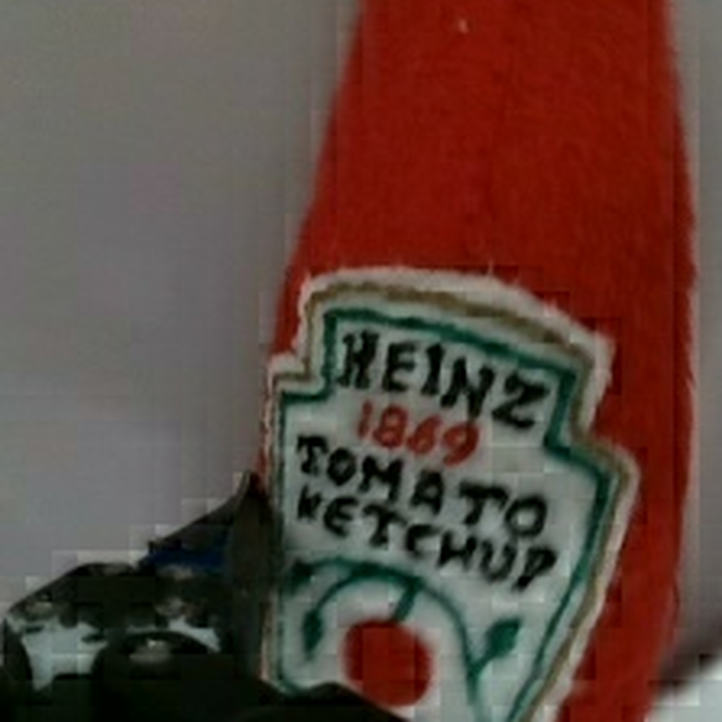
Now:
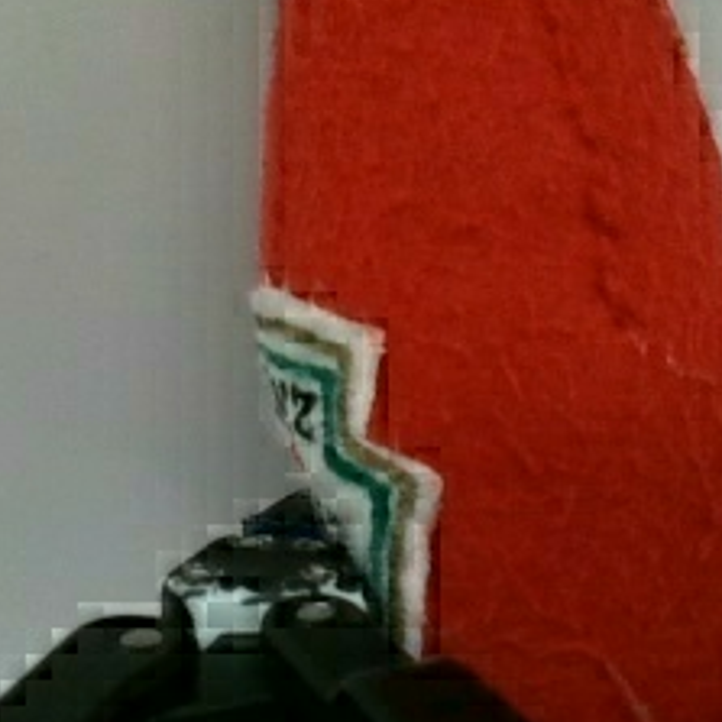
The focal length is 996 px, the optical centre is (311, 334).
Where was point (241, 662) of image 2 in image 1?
on the gripper
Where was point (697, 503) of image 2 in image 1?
moved
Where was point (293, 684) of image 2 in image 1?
on the gripper
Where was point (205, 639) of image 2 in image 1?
on the gripper
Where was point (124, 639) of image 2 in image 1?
on the gripper
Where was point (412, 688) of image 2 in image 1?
on the gripper
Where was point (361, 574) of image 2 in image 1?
on the gripper
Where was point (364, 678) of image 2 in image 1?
on the gripper
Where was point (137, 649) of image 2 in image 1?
on the gripper
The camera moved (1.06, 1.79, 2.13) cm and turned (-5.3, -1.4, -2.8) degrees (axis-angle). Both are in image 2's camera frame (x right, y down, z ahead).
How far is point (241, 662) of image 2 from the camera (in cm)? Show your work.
Same point in image 1: it moves with the camera, so can't triangulate
Depth ≈ 10.8 cm
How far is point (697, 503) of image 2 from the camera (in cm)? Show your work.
Same point in image 1: it moved, so can't triangulate
Depth ≈ 12.6 cm
